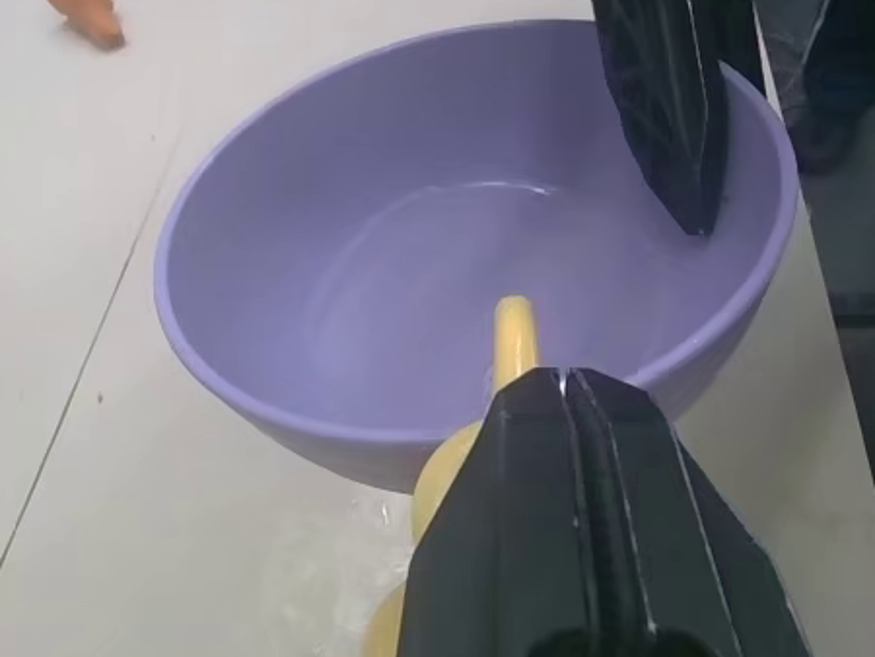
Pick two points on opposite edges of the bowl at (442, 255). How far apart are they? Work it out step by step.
Real size ≈ 13.3 cm
Edges: (166, 333), (792, 158)
Size in the image = √((792 − 166)² + (333 − 158)²) = 650 px
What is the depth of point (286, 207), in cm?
21.3
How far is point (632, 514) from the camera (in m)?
0.063
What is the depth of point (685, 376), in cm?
13.9
